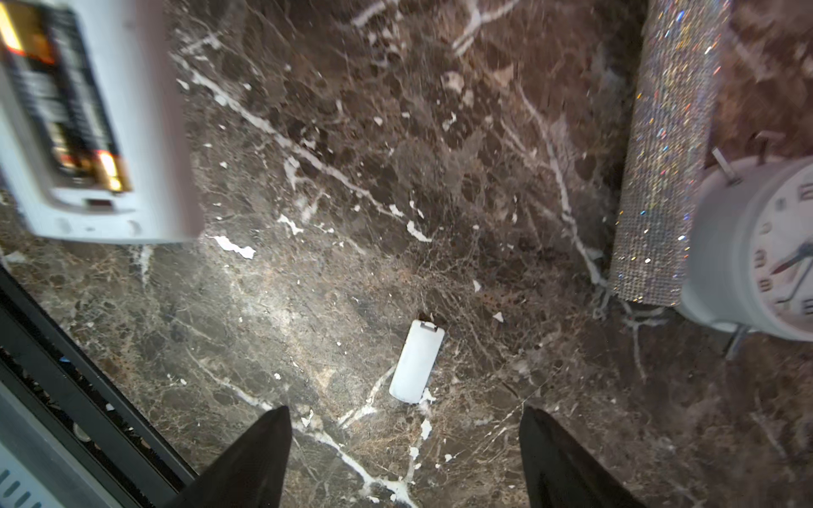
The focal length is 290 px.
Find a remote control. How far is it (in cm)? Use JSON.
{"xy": [145, 132], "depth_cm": 9.1}
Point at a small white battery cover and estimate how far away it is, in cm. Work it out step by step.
Location: (416, 360)
Edge pixels: (402, 402), (431, 320)
Apparent size = sqrt((431 - 402)**2 + (402 - 320)**2) = 87 px
True size ~ 6.2 cm
Distance = focal length * true size / apparent size = 290 * 6.2 / 87 = 20.7 cm
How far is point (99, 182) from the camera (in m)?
0.093
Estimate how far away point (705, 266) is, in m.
0.179
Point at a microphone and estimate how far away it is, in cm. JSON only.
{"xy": [663, 168], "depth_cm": 17.6}
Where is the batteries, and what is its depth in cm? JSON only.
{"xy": [75, 111], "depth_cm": 8.4}
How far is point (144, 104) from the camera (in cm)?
8.9
